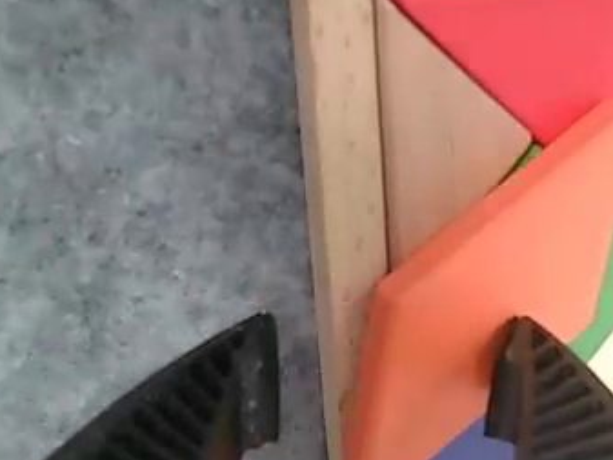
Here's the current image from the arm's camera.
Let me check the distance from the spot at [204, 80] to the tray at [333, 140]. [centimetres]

1.9 centimetres

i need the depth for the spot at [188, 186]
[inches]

4.6 inches

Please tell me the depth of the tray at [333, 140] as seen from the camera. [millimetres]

113 millimetres

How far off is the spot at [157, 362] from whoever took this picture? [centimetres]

12.2 centimetres

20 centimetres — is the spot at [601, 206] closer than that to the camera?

Yes

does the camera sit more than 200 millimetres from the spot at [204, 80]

No

